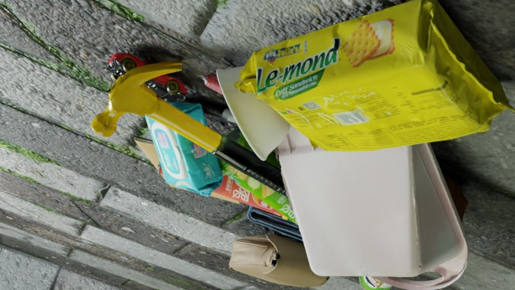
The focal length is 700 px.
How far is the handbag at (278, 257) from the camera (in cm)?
142.9
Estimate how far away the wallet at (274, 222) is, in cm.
118.2
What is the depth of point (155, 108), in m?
0.889
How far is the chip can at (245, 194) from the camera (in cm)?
109.2
